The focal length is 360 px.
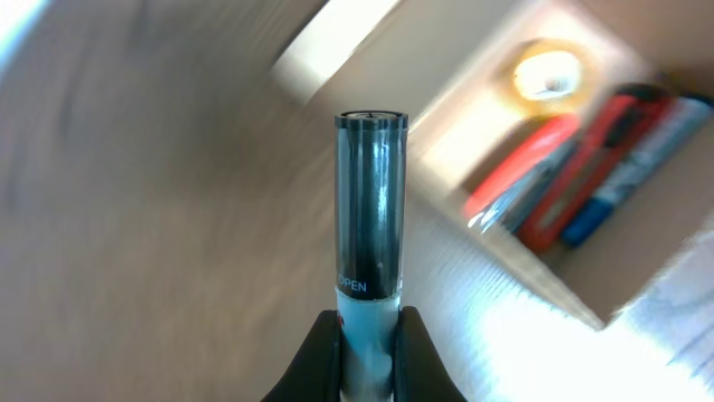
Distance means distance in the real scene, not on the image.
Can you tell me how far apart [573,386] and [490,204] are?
0.496 feet

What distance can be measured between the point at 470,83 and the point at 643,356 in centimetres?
24.4

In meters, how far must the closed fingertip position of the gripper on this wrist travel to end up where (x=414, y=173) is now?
0.206

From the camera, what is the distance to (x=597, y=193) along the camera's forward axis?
10.30 inches

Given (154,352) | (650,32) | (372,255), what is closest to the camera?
(372,255)

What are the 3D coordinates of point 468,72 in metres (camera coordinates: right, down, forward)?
(0.086, -0.103, 0.289)

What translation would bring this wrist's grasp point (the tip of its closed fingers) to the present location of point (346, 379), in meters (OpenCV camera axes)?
(-0.002, 0.006, -0.014)

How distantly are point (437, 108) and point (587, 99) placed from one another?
0.111 m

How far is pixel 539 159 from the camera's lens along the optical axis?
0.874 feet

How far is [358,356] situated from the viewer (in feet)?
0.260

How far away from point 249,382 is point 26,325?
20.7cm

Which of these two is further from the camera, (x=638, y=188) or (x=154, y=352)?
(x=154, y=352)

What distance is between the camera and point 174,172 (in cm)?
30.8

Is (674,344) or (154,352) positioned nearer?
(674,344)

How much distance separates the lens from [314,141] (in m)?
0.298

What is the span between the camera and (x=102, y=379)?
0.306m

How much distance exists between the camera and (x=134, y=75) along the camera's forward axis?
315 millimetres

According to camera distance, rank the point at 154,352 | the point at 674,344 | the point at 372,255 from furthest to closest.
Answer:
the point at 154,352 → the point at 674,344 → the point at 372,255

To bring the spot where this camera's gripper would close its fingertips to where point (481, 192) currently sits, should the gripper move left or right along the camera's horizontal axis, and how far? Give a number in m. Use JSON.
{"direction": "right", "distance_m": 0.090}

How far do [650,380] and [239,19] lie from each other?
43.2 cm

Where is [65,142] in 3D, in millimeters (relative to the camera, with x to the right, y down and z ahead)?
(-262, -52, 318)

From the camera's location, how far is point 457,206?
0.932 ft

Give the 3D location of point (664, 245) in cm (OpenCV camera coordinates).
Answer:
(16.0, 2.3, 18.8)

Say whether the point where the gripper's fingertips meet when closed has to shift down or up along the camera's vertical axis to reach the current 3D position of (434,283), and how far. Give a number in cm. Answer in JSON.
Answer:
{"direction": "down", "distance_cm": 3.0}

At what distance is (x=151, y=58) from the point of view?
12.37 inches

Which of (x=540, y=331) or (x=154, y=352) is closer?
(x=540, y=331)

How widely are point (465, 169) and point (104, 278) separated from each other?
0.318m
